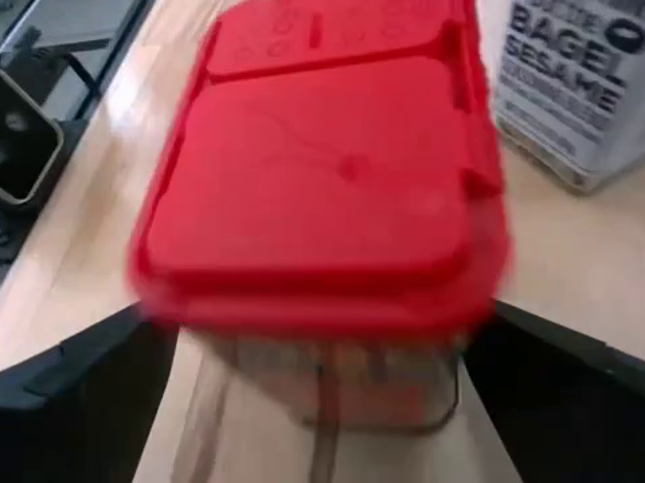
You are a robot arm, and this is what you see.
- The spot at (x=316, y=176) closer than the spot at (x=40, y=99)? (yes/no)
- Yes
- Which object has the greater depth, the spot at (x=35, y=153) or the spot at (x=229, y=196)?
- The spot at (x=35, y=153)
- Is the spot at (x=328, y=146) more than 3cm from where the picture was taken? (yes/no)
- Yes
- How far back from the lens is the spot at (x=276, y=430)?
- 11.9cm
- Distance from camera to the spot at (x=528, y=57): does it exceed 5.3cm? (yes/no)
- Yes
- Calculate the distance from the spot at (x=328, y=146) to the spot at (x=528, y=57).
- 8.5cm
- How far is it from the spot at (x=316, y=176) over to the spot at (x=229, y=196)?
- 1.2cm
